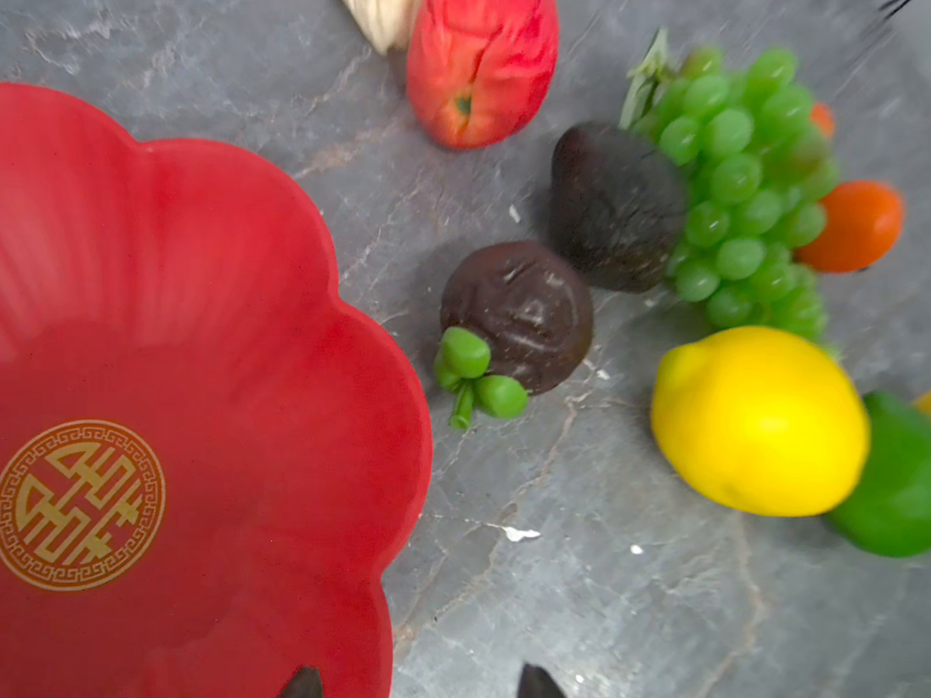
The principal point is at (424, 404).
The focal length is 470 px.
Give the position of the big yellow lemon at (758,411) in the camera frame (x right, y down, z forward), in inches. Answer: (5.1, -0.1, 7.1)
